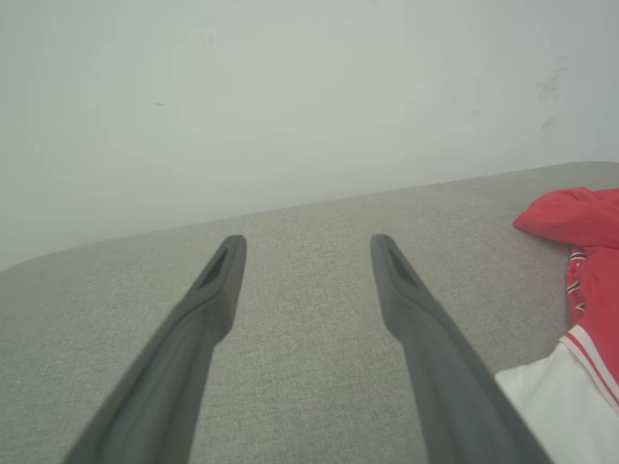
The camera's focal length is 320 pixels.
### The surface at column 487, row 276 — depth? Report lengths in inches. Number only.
11.8

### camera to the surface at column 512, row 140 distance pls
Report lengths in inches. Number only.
28.5

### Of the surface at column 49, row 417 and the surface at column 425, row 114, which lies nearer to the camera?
surface at column 49, row 417

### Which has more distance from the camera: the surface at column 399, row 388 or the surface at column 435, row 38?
surface at column 435, row 38

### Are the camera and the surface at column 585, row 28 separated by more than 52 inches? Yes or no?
no

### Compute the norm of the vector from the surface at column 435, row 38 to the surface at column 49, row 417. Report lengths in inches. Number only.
30.0

